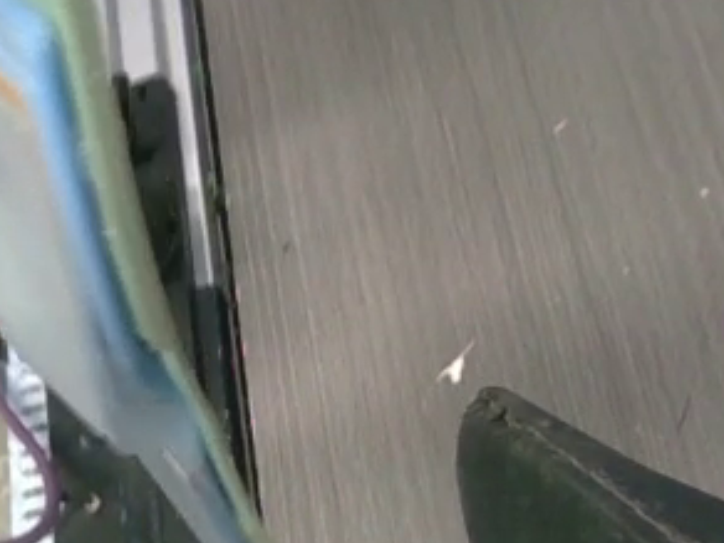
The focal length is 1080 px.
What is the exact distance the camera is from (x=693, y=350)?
0.459 meters

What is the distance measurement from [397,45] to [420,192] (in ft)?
0.272

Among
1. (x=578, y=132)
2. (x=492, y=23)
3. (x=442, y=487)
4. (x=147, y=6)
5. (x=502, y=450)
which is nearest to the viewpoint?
(x=502, y=450)

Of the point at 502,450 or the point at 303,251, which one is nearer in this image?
the point at 502,450

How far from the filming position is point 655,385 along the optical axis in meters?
0.459

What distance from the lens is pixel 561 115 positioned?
51.1 centimetres

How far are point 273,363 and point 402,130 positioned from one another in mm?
130

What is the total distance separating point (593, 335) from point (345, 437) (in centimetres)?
11.6

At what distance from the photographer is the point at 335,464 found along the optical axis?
0.490m

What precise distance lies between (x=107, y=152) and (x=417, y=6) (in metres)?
0.452

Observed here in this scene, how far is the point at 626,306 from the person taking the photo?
47.3 cm

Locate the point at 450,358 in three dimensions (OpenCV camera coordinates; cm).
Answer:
(3.7, 3.8, 48.9)

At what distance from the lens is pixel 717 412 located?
1.472 ft

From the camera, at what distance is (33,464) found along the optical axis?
1.771ft

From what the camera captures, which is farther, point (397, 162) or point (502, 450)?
point (397, 162)

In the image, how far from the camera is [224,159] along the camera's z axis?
56.4 cm

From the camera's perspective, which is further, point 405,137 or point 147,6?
point 147,6

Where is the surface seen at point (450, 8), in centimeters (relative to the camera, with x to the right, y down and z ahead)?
(4.1, -13.1, 55.0)

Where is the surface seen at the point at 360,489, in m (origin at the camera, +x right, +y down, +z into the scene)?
(-0.002, 0.097, 0.483)

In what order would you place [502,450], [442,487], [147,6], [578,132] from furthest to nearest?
[147,6] → [578,132] → [442,487] → [502,450]

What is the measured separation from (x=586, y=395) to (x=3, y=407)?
0.291 m

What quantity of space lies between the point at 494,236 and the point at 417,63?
103mm

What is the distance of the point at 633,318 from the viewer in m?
0.471
